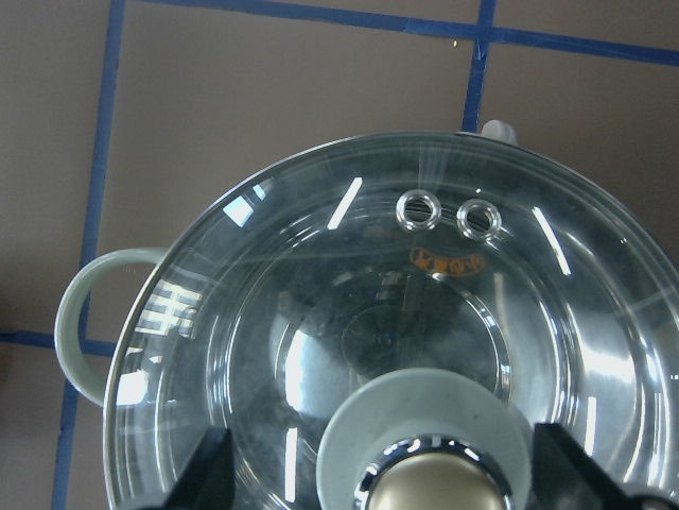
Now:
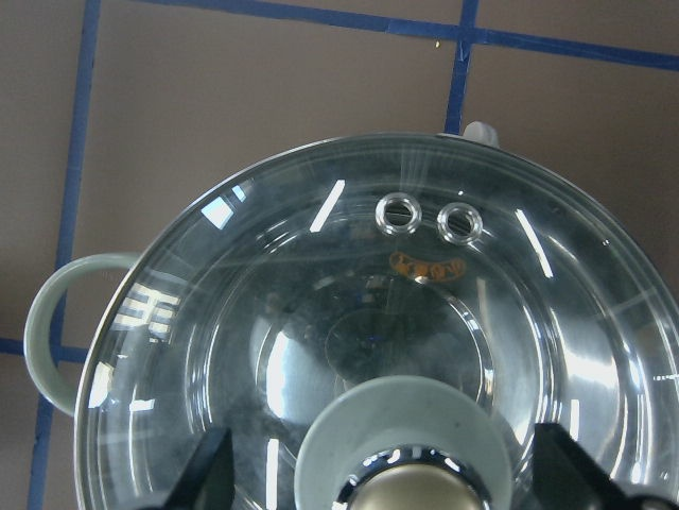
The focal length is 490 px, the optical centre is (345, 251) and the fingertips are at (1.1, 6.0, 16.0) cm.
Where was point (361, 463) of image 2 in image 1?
[382, 452]
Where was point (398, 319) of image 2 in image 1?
[415, 315]
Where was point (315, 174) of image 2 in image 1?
[333, 172]
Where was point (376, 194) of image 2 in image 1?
[396, 192]
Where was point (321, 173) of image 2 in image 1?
[340, 171]
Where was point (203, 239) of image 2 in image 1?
[225, 236]
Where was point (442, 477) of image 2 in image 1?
[462, 466]
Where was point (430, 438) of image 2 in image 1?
[449, 428]
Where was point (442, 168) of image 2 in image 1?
[461, 165]
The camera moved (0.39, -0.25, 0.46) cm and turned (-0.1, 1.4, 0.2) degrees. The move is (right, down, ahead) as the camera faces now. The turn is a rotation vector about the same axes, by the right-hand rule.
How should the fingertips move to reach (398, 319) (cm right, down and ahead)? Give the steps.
Match in image 1: (415, 315)
Lens distortion: small
With the camera's turn undone = (415, 315) rotated by (0.1, -1.4, -0.2) degrees = (403, 314)
Shift in x = 403 - 398 = 5 px, too small to triangulate
Depth ~ 26.2 cm
Right of the camera = (x - centre x) * depth / focal length = (398 - 345) * 26.2 / 490 = 2.8 cm
Down from the camera = (y - centre y) * depth / focal length = (319 - 251) * 26.2 / 490 = 3.6 cm
From the fingertips = (right, down, depth) - fingertips = (2.8, 3.6, 26.2) - (1.1, 6.0, 16.0) = (1.7, -2.4, 10.2) cm
Is that point where the fingertips would close? no
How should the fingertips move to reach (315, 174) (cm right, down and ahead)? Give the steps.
Match in image 1: (333, 172)
Lens distortion: small
With the camera's turn undone = (333, 172) rotated by (0.1, -1.4, -0.2) degrees = (321, 171)
Shift in x = 321 - 315 = 6 px, too small to triangulate
Depth ~ 19.3 cm
Right of the camera = (x - centre x) * depth / focal length = (315 - 345) * 19.3 / 490 = -1.2 cm
Down from the camera = (y - centre y) * depth / focal length = (174 - 251) * 19.3 / 490 = -3.0 cm
From the fingertips = (right, down, depth) - fingertips = (-1.2, -3.0, 19.3) - (1.1, 6.0, 16.0) = (-2.3, -9.0, 3.3) cm
Is that point where the fingertips would close? no
